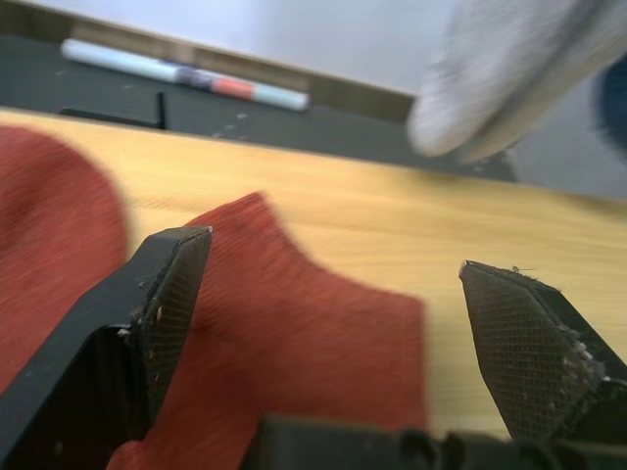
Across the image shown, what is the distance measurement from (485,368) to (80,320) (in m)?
0.085

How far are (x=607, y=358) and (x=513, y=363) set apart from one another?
0.063ft

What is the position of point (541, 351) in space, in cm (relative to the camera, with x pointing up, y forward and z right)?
(-2.2, 7.1, 4.3)

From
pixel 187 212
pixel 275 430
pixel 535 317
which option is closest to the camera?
pixel 275 430

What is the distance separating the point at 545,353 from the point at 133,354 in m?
0.072

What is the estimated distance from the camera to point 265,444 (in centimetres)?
5.1

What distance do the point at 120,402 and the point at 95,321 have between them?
1.5 cm

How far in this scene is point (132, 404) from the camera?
0.066 m

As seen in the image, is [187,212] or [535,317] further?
[187,212]

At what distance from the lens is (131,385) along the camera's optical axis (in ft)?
0.211

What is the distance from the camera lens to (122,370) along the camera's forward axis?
2.45 inches

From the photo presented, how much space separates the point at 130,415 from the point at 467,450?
0.180 feet

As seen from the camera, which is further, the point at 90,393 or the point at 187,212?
the point at 187,212

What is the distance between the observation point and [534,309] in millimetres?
75

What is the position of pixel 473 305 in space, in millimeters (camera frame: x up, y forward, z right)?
(-18, 100, 42)

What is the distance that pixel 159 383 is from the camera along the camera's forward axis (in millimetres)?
71

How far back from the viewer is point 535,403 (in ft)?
0.234

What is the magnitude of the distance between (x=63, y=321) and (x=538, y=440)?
84mm

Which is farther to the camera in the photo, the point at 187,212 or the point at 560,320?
the point at 187,212

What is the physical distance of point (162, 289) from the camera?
0.068 m

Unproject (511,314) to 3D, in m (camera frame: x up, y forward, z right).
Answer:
(-0.017, 0.082, 0.043)

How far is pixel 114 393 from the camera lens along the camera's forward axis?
6.3 cm

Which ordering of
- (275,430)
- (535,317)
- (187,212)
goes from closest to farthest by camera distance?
(275,430)
(535,317)
(187,212)
